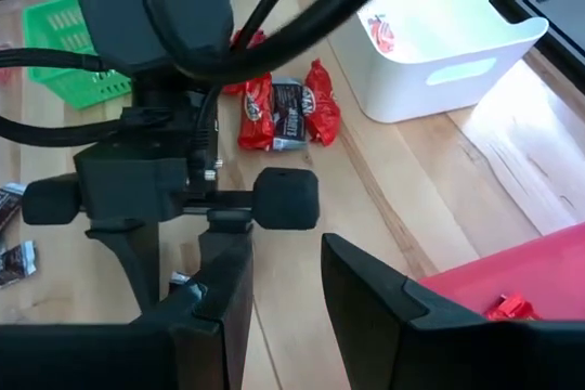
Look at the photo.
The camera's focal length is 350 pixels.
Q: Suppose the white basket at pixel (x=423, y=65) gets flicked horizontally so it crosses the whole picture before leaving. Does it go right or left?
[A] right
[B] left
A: B
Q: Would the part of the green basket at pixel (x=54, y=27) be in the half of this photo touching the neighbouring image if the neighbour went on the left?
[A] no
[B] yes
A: B
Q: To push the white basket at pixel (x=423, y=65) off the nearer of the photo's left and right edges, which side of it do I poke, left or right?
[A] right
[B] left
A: B
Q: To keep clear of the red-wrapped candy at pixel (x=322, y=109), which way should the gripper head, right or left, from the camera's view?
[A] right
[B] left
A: B
